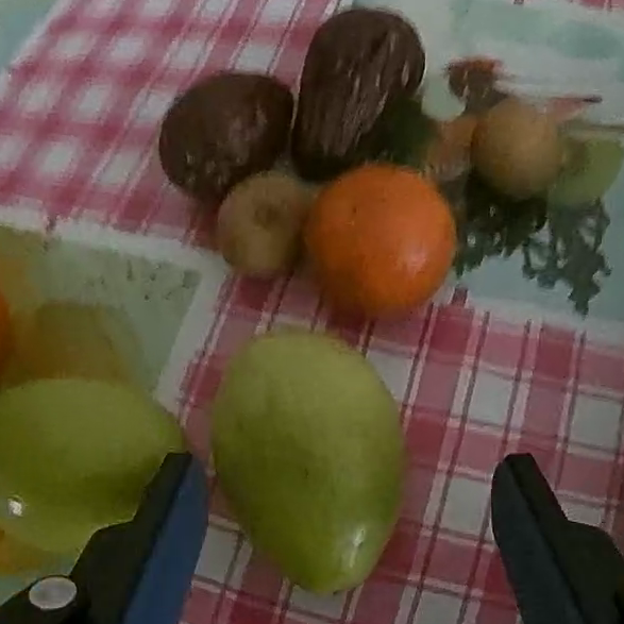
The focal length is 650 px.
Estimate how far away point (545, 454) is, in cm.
14.1
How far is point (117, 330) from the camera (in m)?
0.166
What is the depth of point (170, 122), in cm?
16.4
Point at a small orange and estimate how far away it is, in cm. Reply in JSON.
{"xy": [378, 230], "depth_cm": 14.0}
